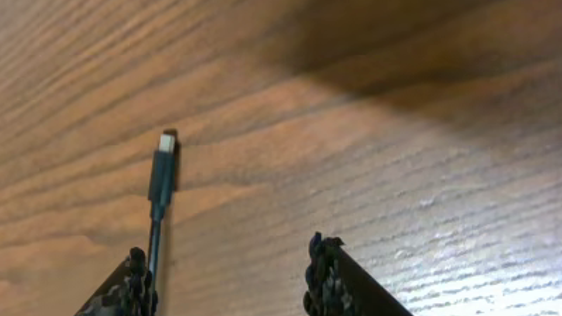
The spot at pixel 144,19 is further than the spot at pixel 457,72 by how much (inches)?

1.7

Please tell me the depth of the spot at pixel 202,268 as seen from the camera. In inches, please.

7.8

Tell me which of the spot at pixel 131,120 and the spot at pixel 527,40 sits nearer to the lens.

spot at pixel 527,40

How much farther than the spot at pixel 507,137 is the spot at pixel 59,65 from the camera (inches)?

2.7

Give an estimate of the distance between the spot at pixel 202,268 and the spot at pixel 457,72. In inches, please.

5.0

